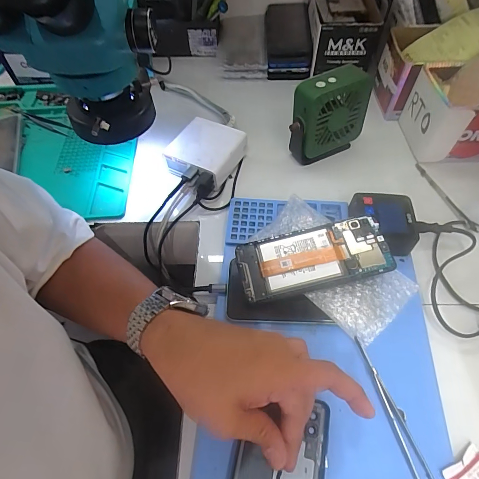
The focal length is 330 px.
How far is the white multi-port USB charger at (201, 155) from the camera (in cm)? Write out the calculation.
Opposite edges: (170, 142), (235, 168)
True span across the view ≈ 9.9 cm
Apparent span = √((235 - 170)² + (168 - 142)²) = 70 px
Depth = focal length × true span / apparent span = 330 × 9.9 / 70 = 46.7 cm
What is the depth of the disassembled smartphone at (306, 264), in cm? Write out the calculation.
Opposite edges: (241, 276), (385, 241)
True span across the view ≈ 16.2 cm
Apparent span = √((385 - 241)² + (276 - 241)²) = 148 px
Depth = focal length × true span / apparent span = 330 × 16.2 / 148 = 36.1 cm
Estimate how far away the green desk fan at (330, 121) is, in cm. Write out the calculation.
Opposite edges: (329, 70), (329, 156)
True span across the view ≈ 11.7 cm
Apparent span = 156 - 70 = 86 px
Depth = focal length × true span / apparent span = 330 × 11.7 / 86 = 44.9 cm
